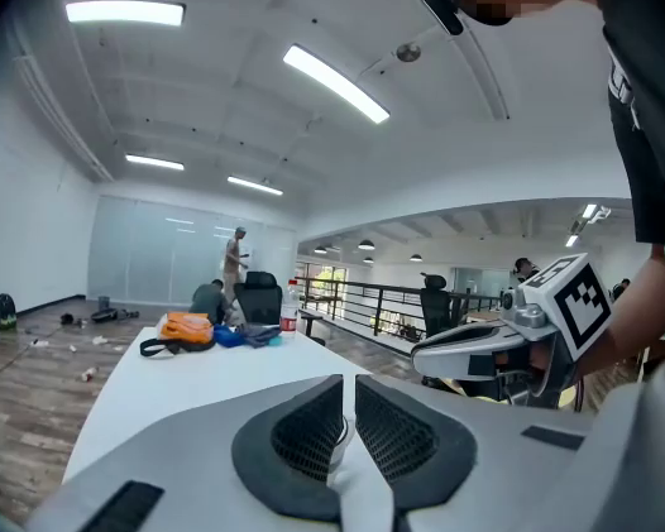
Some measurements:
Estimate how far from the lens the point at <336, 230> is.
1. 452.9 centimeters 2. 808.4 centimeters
1

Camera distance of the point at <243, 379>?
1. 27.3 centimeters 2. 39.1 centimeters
2

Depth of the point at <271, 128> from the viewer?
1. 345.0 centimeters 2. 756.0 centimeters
1

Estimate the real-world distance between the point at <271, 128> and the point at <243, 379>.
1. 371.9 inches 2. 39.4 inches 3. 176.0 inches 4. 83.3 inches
3

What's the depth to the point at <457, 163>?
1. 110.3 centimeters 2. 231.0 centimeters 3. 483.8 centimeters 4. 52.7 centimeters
2

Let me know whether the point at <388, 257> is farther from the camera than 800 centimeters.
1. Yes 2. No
2

